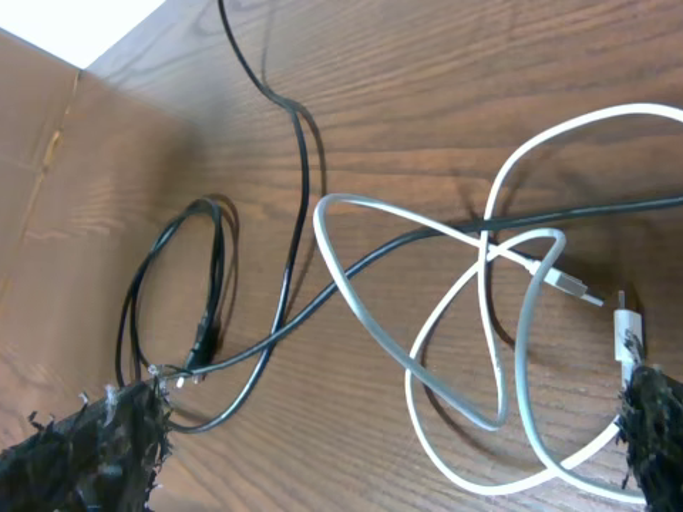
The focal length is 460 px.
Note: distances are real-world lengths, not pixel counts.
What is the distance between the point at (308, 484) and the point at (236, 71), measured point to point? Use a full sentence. distance from the point at (308, 484) to the point at (236, 71) is roughly 14.0 in
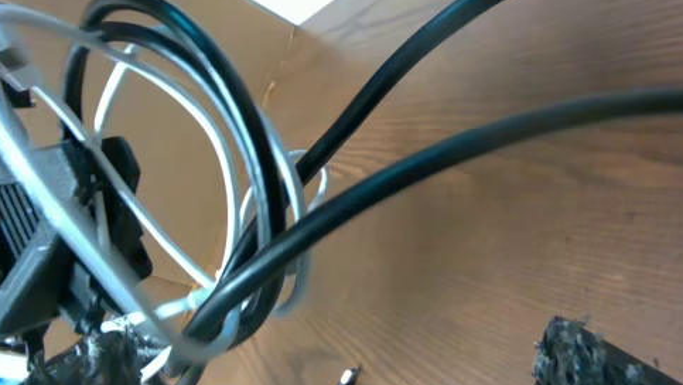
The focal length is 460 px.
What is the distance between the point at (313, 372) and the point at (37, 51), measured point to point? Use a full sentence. distance from the point at (313, 372) to the point at (37, 51) is roughly 29.5 in
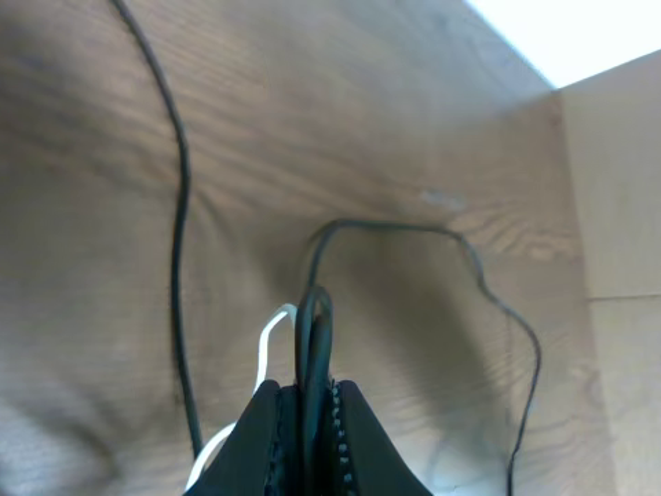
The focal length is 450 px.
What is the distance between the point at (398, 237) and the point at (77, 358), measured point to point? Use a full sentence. distance from the point at (398, 237) to the point at (77, 358) is roughly 10.9 in
